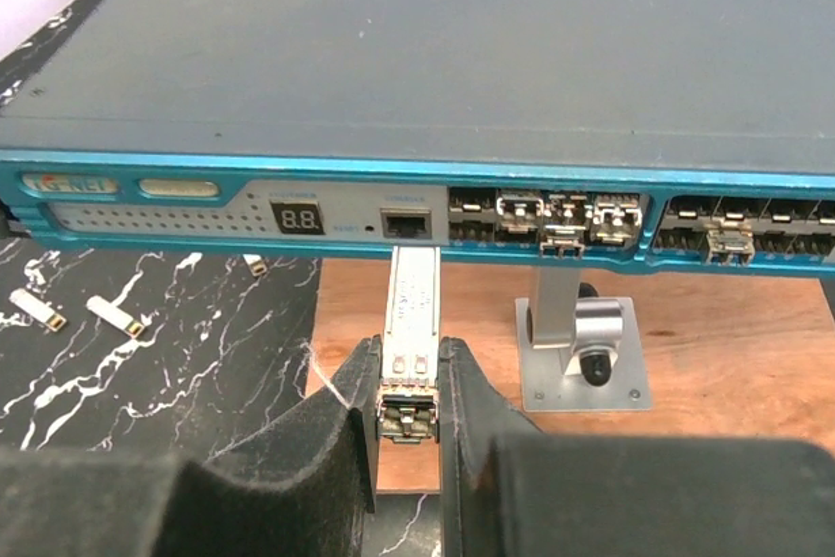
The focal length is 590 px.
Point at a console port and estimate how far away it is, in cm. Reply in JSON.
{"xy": [403, 222], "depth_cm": 19.0}
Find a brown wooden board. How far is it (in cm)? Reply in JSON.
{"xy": [751, 374], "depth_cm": 46.8}
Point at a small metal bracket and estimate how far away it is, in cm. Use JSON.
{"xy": [570, 326], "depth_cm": 41.3}
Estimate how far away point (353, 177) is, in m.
0.17
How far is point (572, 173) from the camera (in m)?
0.17
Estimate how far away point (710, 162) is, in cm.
17.0
